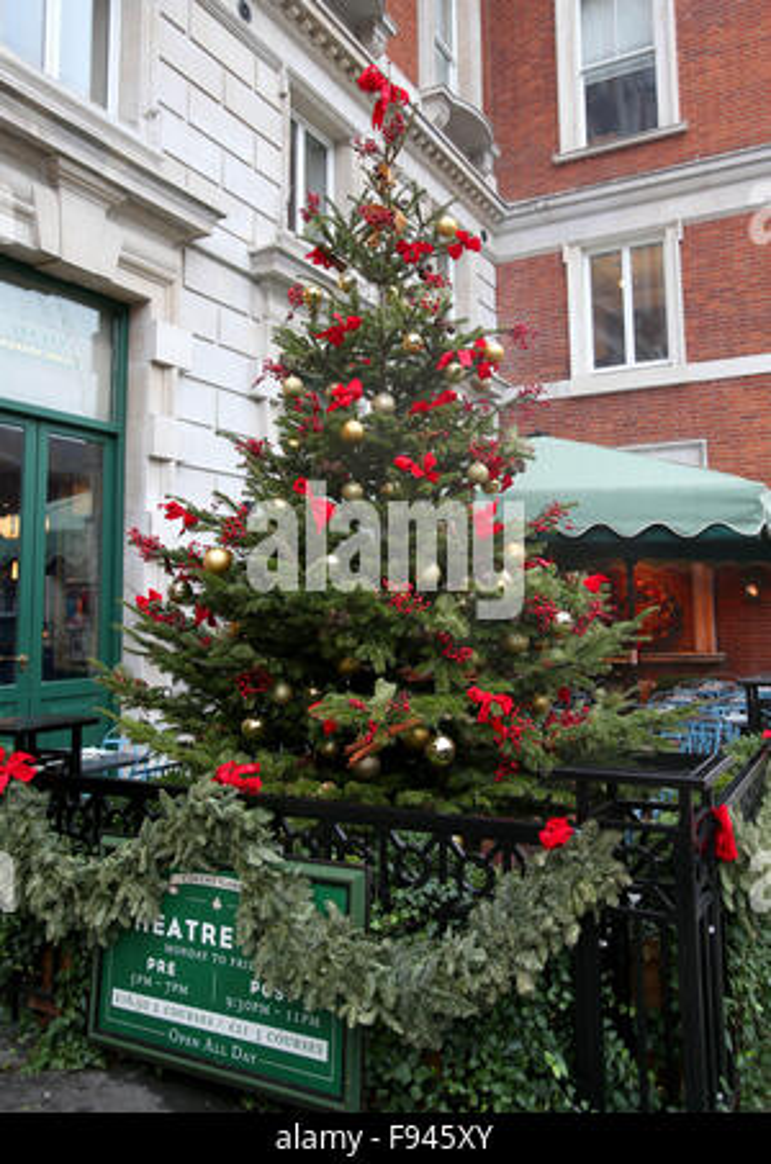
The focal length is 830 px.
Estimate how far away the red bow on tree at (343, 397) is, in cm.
358.2
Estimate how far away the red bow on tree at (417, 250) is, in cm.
399.0
